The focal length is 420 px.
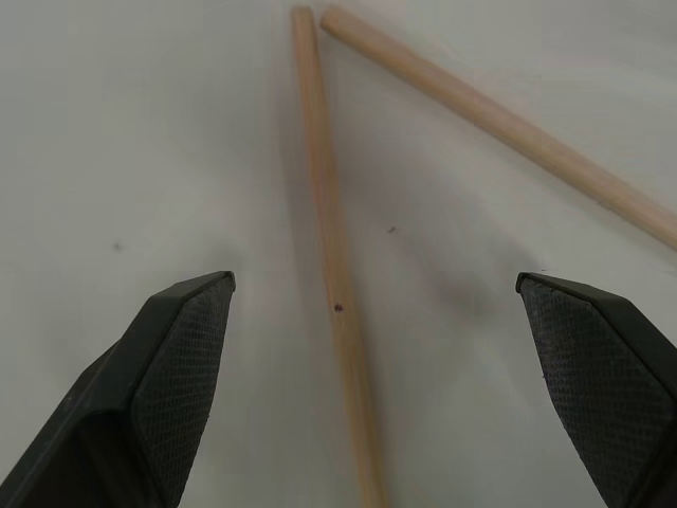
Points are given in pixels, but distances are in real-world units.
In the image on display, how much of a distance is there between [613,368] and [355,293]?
6.6cm

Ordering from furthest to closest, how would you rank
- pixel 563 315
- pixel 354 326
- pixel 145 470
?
pixel 354 326 → pixel 563 315 → pixel 145 470

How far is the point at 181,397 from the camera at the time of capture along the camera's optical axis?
0.232ft

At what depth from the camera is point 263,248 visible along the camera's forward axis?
0.122 metres

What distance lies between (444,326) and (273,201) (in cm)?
6.1

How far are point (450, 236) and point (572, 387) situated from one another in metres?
0.054

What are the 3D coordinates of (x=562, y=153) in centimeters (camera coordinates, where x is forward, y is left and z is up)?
(12.1, -6.5, 3.0)

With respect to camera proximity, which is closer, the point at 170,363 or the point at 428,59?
the point at 170,363

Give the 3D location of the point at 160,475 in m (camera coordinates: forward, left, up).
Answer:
(0.064, 0.028, -0.034)

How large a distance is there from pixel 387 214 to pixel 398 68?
0.043 metres

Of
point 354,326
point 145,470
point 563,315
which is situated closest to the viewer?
point 145,470

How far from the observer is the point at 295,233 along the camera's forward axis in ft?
0.402

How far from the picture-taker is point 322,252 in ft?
0.398

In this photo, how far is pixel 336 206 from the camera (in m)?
0.121

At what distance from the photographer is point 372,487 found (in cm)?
11.2

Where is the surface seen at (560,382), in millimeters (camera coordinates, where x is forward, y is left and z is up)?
(85, -46, -26)

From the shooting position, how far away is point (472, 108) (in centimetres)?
12.2

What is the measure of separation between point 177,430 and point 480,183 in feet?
0.336

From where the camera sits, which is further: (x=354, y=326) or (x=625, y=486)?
(x=354, y=326)

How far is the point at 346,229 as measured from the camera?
0.121m

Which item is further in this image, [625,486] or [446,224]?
[446,224]

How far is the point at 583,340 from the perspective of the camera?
7.7cm

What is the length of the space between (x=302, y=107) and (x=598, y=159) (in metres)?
0.088
